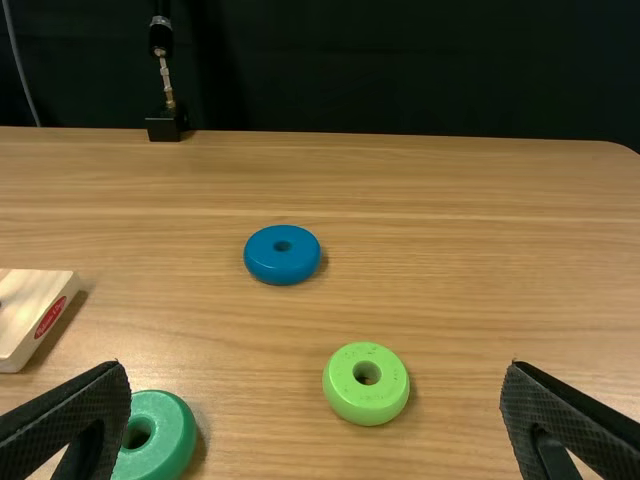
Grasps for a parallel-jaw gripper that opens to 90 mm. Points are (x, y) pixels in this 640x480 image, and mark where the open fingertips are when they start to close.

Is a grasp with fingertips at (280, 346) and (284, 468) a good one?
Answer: No

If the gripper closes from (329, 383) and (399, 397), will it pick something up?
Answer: No

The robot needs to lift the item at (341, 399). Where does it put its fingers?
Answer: [[307, 377], [424, 404]]

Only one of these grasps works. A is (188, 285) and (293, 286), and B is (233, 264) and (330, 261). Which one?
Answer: B

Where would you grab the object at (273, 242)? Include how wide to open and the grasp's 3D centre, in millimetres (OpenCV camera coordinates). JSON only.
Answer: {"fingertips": [[233, 261], [330, 257]], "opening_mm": 87, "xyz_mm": [-28, 16, 349]}

